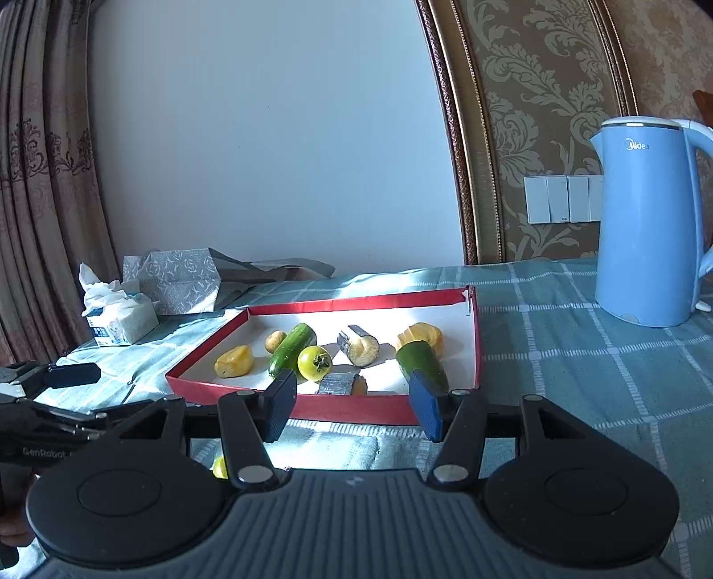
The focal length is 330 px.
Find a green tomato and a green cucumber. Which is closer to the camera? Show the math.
Green tomato: at (315, 360), depth ≈ 30.6 cm
Green cucumber: at (301, 336), depth ≈ 35.4 cm
Compare the depths: 30.6 < 35.4
Answer: green tomato
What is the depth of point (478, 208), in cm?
56.9
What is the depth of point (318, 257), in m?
0.82
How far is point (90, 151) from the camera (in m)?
0.92
